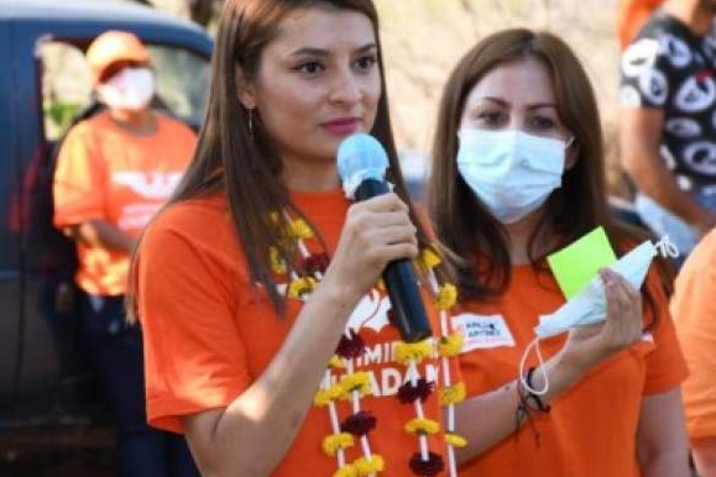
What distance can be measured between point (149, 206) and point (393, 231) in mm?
3997

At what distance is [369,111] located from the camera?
9.38 feet

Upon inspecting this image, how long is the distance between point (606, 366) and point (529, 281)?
24 cm

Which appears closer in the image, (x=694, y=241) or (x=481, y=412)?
(x=481, y=412)

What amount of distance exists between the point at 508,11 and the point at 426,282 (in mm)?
9117

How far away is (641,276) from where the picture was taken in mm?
3229

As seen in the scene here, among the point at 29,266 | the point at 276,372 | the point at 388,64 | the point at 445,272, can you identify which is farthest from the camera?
the point at 388,64

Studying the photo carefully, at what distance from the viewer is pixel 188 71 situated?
7.32 m

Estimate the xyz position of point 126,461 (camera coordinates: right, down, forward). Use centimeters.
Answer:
(-86, 83, 649)

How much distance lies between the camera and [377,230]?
2.56 meters

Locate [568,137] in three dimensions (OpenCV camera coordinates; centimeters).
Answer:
(44, -21, 368)

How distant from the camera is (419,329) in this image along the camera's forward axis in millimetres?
2679

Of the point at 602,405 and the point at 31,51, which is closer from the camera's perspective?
the point at 602,405

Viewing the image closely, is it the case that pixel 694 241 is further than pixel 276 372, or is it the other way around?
pixel 694 241

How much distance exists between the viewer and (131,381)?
646 centimetres

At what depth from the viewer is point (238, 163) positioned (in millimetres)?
2852

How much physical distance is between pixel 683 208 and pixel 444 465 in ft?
12.9

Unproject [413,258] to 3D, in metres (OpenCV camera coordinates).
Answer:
(0.09, 0.03, 2.75)

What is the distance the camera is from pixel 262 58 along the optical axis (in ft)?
9.39

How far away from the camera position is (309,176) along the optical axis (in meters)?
2.93

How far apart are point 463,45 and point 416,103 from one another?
2.99 feet

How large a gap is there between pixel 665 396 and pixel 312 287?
100 centimetres

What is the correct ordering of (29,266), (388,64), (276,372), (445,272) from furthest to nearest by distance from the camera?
(388,64)
(29,266)
(445,272)
(276,372)
